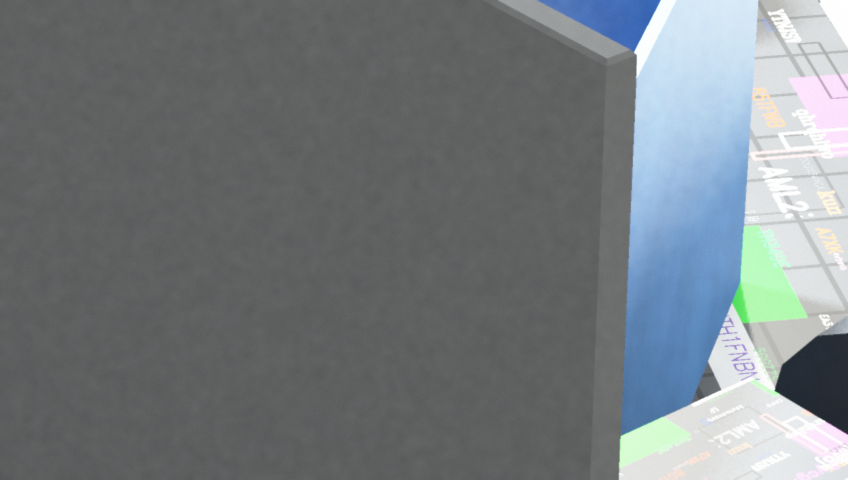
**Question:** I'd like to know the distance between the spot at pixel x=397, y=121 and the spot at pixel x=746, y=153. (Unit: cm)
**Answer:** Around 79.9 cm.

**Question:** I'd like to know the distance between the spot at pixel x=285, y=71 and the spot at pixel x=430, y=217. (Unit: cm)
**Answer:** Around 5.1 cm.

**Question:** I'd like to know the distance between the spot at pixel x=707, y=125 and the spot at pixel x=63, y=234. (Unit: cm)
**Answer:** Around 58.4 cm.

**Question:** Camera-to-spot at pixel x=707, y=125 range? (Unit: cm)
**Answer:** Around 141.0 cm.

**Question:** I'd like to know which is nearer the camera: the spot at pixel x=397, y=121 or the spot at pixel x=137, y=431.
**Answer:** The spot at pixel x=397, y=121.

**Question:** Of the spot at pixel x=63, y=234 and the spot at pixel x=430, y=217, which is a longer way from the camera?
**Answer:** The spot at pixel x=63, y=234.

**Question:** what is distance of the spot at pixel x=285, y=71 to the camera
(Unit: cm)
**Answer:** Around 76.2 cm.

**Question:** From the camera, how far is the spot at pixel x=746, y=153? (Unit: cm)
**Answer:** Around 152.1 cm.

